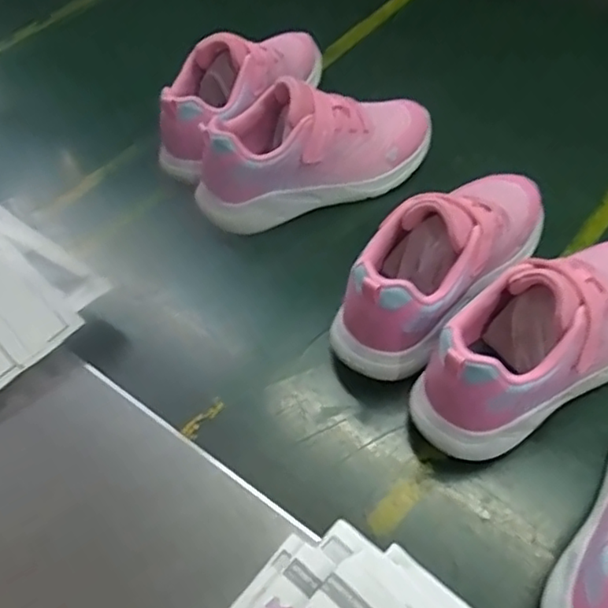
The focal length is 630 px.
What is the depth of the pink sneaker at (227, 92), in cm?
61.9
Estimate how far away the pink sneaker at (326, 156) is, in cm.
55.9
